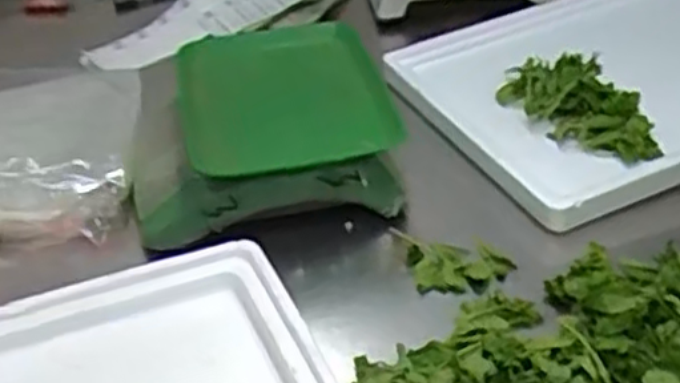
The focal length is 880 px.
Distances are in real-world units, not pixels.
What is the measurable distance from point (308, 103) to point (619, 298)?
547 millimetres

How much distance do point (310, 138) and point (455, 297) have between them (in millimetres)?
397

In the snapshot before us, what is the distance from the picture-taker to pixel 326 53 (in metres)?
1.12

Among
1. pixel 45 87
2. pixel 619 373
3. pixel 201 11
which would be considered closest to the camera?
pixel 619 373

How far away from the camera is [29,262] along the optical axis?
91.6 centimetres

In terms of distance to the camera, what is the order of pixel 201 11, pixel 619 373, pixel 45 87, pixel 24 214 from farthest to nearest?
pixel 201 11 → pixel 45 87 → pixel 24 214 → pixel 619 373

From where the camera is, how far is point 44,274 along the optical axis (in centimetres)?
91.7

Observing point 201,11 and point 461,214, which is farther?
point 201,11

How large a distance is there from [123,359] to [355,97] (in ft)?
1.80

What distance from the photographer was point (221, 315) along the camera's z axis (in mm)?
779

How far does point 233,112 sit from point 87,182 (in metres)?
0.27

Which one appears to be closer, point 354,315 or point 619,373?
point 619,373

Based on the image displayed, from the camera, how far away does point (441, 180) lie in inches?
36.59

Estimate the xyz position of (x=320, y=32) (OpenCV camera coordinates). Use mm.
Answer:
(-25, -200, 1105)

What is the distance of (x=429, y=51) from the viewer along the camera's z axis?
120.8 centimetres

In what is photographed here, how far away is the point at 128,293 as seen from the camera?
790mm

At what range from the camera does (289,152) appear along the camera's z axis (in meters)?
1.18

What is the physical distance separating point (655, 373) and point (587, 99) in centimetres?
48.2

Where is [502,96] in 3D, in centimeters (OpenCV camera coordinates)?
(20.4, -12.0, 110.7)

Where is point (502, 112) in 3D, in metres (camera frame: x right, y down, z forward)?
(0.200, -0.098, 1.087)

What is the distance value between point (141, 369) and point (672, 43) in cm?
87.4

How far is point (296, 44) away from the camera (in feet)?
3.60

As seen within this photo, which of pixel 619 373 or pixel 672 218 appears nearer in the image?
pixel 619 373
